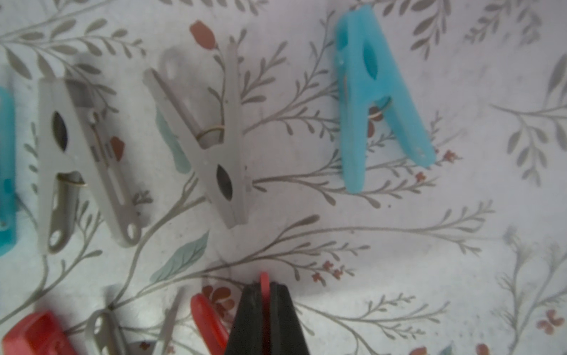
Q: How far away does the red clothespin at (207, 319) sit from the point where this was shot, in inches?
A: ~3.5 inches.
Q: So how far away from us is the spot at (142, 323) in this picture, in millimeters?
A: ~99 millimeters.
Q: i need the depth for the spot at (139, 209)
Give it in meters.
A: ~0.089 meters.
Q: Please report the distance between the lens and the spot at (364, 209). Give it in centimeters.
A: ~10.1 centimeters.
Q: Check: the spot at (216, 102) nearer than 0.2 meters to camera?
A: Yes.
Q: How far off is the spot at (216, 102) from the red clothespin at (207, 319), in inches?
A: ~2.9 inches.
